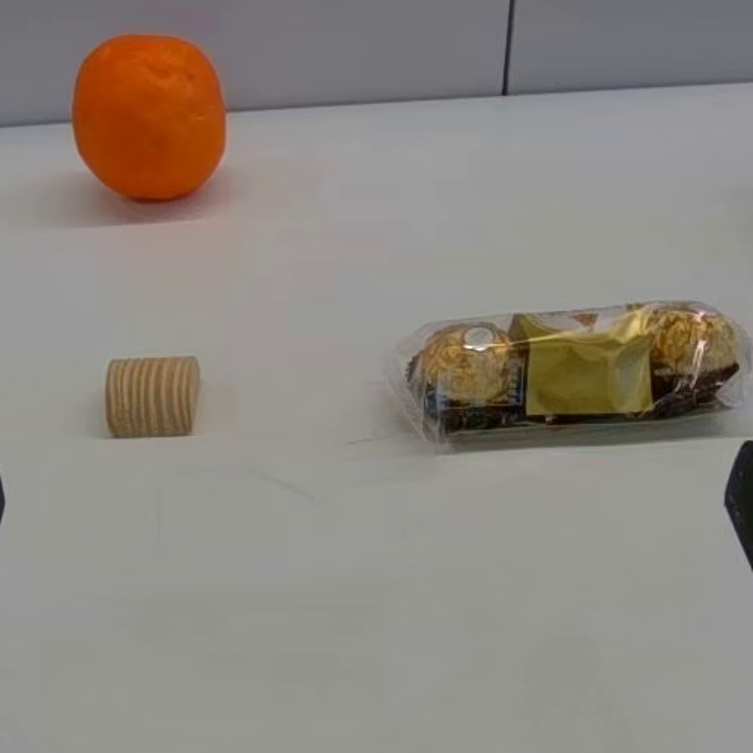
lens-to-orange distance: 44cm
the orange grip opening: 7cm
